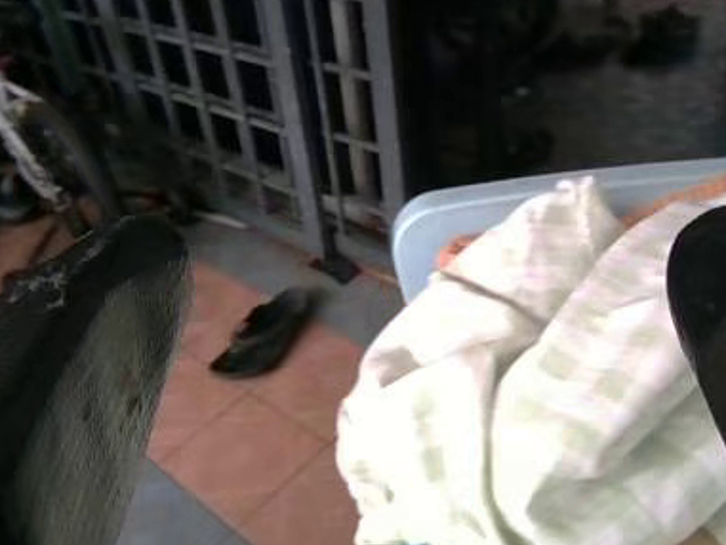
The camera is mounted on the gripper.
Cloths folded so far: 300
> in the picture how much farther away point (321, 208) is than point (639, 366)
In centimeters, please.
116.6
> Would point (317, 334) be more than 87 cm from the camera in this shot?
yes
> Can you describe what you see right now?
I see pale checked cloth piled in front of a light blue plastic item, with a dark shoe on a tiled floor, a metal grille behind it and part of a bicycle at the left.
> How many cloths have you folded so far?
300 cloths
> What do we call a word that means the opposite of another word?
A word with the opposite meaning is called an antonym.
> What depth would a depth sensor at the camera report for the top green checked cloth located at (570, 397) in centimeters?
29.6
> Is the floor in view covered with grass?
No, it's tiled.
